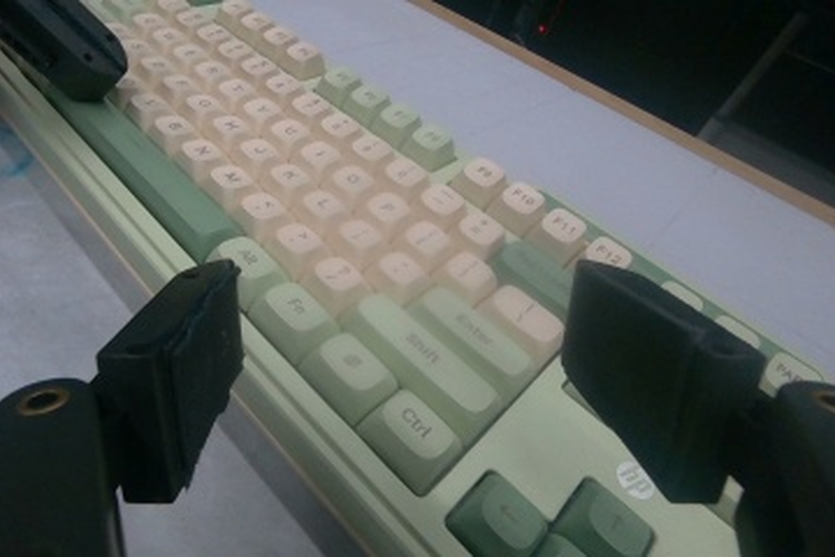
How far does the camera sit from the spacebar? Answer in a sentence. The spacebar has a depth from the camera of 159 mm.
What's the spatial distance between the Ctrl key at <407, 435> and the spacebar at <198, 226>? Answer in a sentence. The Euclidean distance from the Ctrl key at <407, 435> to the spacebar at <198, 226> measures 91 mm.
Measure the width of the Ctrl key at <407, 435> from the image. Answer in a sentence. The real width of the Ctrl key at <407, 435> is roughly 22 mm.
Depth comparison between the Ctrl key at <407, 435> and the keyboard: which is farther? Answer in a sentence. Checking the Ctrl key at <407, 435> against the keyboard, the farther from the camera turns out to be the keyboard.
